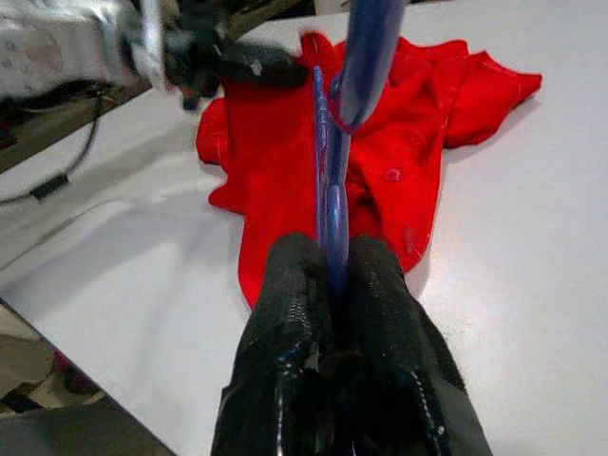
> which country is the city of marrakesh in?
morocco
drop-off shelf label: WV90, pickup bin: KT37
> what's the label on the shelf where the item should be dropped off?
the drop-off shelf label is WV90.
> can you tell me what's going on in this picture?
a black gripper is holding a blue plastic piece that looks like part of a hanger, over a crumpled red cloth on a white table. another robot arm, a bit blurry, is reaching in from the upper left.
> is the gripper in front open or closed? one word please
closed
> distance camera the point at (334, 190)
0.081 m
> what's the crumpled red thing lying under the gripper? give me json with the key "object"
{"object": "cloth"}
